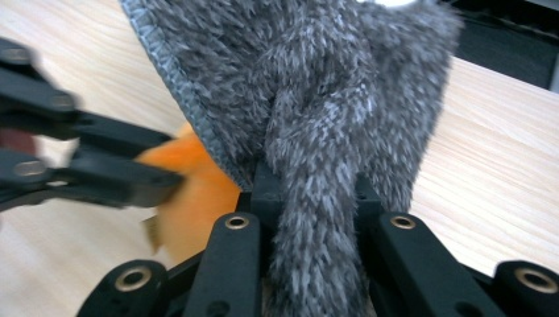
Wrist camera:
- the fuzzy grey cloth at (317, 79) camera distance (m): 0.089
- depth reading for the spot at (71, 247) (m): 0.205
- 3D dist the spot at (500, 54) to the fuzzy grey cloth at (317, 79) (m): 1.995
